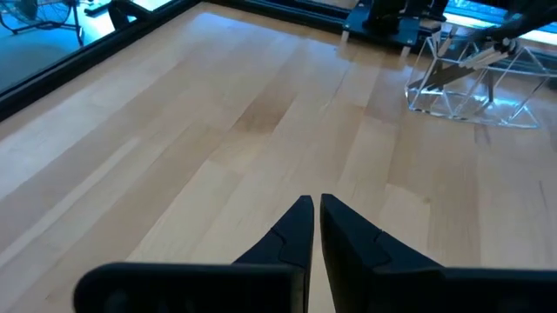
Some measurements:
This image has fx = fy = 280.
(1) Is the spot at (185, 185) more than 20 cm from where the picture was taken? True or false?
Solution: True
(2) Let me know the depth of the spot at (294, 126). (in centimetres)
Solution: 36.0 cm
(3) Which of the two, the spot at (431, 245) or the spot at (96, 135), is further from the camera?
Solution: The spot at (96, 135)
